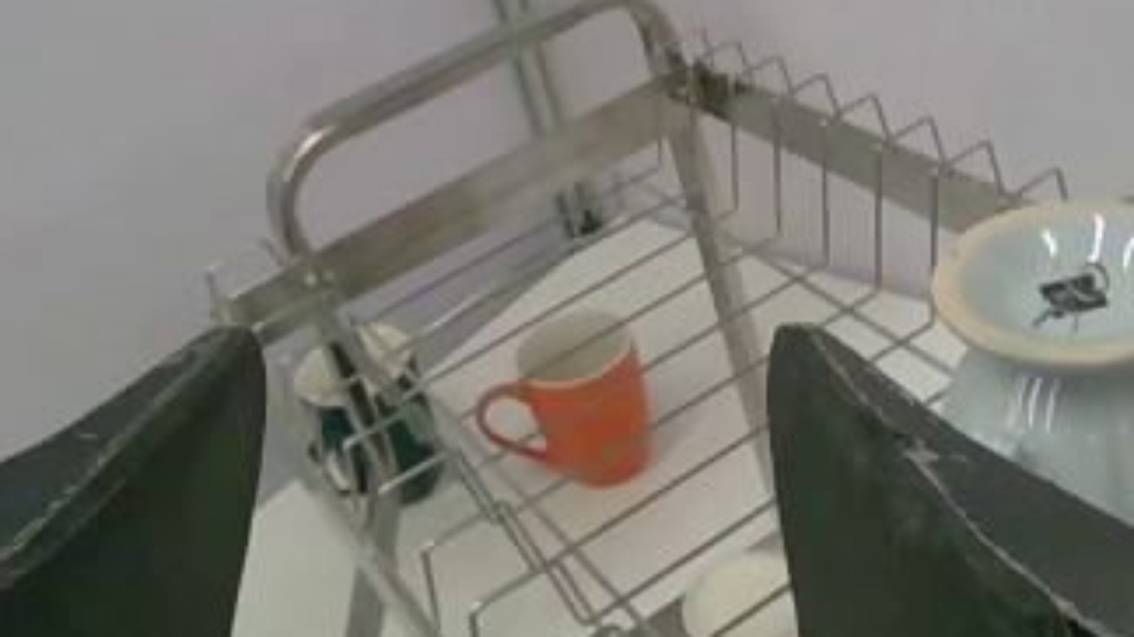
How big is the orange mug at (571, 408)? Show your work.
True span ≈ 10.9 cm
Opposite edges: (548, 463), (612, 315)
Span in pixels = √((612 − 548)² + (463 − 315)²) = 161 px
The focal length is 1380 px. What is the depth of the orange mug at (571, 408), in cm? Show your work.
Depth = focal length × true span ÷ span in pixels = 1380 × 10.9 ÷ 161 = 93.4 cm
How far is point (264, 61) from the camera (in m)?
1.024
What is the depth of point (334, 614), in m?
0.897
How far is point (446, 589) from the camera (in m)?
0.894
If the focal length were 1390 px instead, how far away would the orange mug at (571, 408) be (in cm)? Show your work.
Depth = focal length × true span ÷ span in pixels = 1390 × 10.9 ÷ 161 = 94.1 cm
